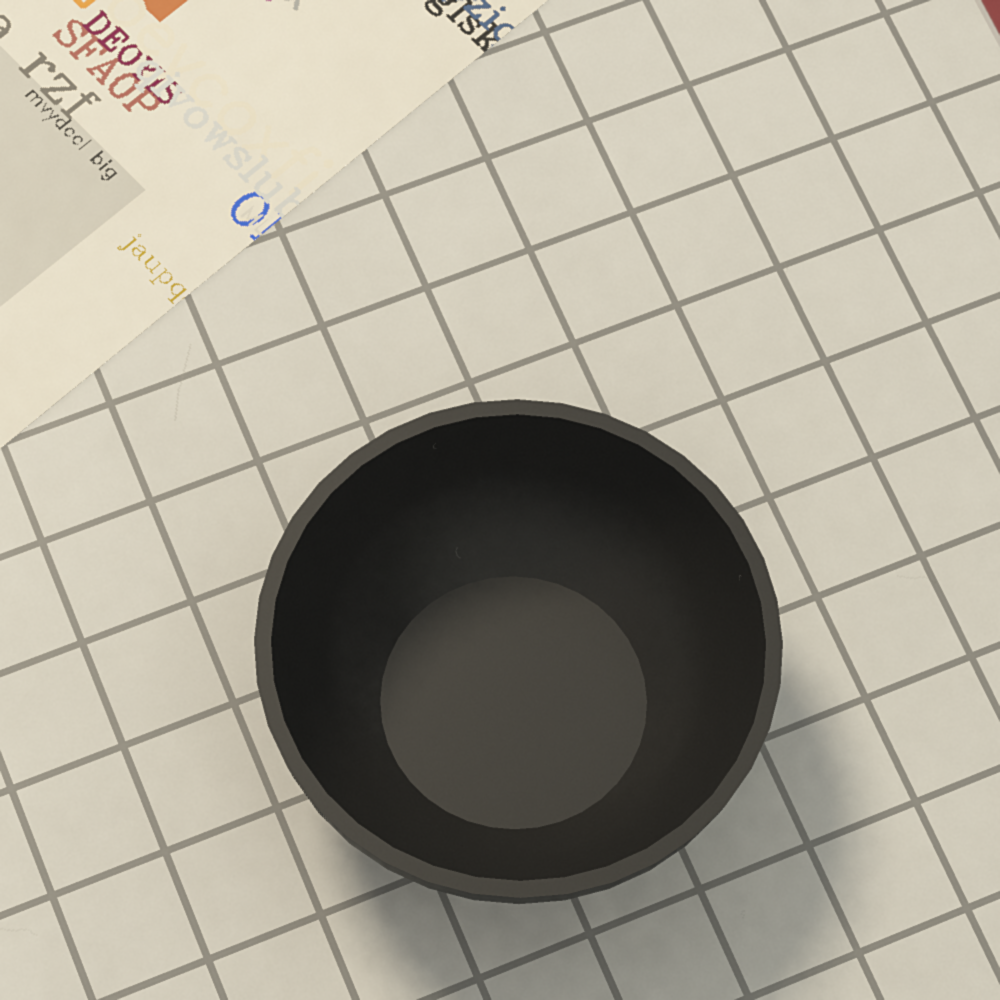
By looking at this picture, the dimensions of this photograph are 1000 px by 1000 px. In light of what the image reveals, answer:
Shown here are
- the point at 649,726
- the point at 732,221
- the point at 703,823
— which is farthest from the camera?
the point at 732,221

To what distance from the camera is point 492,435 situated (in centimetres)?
64.6

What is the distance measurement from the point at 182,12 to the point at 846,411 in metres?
0.157

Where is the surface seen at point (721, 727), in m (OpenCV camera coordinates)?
(0.040, 0.041, 0.637)

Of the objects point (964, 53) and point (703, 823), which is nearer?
point (703, 823)

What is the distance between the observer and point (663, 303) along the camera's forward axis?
69.0cm

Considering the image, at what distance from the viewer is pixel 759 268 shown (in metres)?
0.693

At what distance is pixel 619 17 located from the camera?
714 millimetres

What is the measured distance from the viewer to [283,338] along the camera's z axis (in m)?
0.685

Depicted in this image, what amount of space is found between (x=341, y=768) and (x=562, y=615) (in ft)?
0.176

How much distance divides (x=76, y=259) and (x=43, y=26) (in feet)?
0.173

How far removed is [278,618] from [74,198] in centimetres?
11.3

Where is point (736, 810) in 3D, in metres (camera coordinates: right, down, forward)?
(0.044, 0.057, 0.651)

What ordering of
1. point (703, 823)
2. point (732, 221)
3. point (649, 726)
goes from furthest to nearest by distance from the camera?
point (732, 221) → point (649, 726) → point (703, 823)

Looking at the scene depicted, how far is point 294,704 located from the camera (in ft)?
2.077

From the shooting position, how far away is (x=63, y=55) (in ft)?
2.320

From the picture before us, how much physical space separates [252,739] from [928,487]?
13.8cm

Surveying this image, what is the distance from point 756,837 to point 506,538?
0.073 meters

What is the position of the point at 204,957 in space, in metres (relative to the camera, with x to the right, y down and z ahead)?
(-0.054, 0.083, 0.638)

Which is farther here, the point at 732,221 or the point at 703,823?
the point at 732,221

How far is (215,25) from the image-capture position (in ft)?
2.331

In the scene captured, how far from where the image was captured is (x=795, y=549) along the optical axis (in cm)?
67.1
